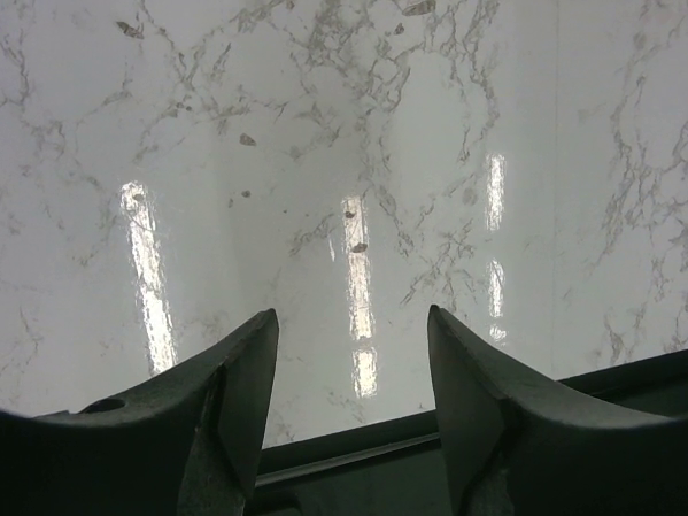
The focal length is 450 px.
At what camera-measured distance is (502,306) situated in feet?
1.182

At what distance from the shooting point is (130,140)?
0.884ft

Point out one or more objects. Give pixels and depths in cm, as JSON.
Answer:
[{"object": "marble table", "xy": [326, 135], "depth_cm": 30.0}]

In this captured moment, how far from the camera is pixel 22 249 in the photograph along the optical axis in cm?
26.4

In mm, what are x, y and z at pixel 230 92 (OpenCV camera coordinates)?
(-70, -102, 280)

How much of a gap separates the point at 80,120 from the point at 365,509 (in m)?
0.338

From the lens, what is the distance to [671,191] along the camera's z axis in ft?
1.280

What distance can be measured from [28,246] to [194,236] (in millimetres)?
93

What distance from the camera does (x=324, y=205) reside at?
307 millimetres

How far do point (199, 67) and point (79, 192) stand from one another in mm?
102

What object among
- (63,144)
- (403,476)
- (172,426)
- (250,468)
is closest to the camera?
(172,426)

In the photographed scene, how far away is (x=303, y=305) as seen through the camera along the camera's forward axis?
1.034ft

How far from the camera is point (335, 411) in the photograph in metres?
0.336

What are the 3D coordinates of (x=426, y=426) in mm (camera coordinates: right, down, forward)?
(67, 137, 361)

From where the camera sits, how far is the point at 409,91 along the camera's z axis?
310mm

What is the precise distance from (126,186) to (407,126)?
0.610 ft

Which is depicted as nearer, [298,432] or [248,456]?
[248,456]

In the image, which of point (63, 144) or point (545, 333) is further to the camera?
point (545, 333)
